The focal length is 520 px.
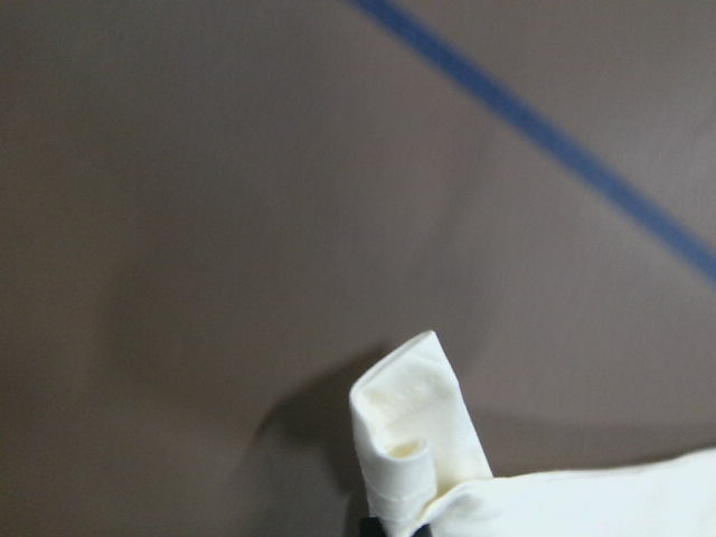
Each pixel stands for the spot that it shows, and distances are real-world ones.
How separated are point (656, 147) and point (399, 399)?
0.478ft

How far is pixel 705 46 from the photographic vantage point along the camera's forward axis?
0.216m

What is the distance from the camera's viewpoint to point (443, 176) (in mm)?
203

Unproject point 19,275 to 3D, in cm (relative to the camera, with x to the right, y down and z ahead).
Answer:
(-12.4, 0.2, 19.0)

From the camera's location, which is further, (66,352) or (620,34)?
(620,34)

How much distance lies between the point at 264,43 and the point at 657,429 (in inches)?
8.52

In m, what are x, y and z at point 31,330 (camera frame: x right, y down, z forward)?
(-0.119, 0.022, 0.190)

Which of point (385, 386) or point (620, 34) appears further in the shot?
point (620, 34)

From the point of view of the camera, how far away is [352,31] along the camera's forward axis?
203 mm

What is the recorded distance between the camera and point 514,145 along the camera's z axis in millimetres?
206

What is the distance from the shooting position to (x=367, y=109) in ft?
0.662

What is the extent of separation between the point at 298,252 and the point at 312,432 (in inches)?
2.68

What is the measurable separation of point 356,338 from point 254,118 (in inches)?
3.64

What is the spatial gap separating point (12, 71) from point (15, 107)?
0.014 meters

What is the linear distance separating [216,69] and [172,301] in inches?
3.52

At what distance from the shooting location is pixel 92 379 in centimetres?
19.1

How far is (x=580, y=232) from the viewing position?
0.678 feet

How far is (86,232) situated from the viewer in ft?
0.632

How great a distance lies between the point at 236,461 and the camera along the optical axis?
0.193 meters

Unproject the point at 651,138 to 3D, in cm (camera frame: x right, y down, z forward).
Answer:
(11.9, -5.4, 21.1)
